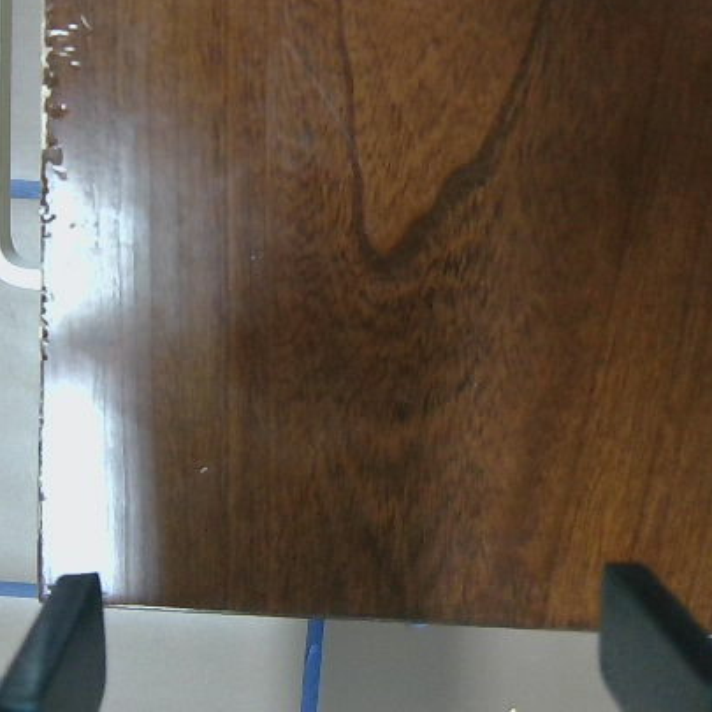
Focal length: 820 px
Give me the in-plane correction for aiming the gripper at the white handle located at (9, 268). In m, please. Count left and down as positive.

(0.11, -0.05)

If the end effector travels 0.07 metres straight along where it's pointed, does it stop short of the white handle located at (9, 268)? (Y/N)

Y

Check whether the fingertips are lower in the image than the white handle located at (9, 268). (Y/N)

Y

